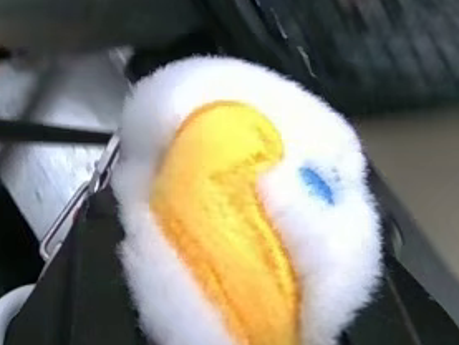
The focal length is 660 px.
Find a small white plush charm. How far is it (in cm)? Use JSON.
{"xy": [251, 251], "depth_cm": 6.4}
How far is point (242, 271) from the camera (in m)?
0.064
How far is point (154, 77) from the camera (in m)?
0.084
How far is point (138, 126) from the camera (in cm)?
8.0
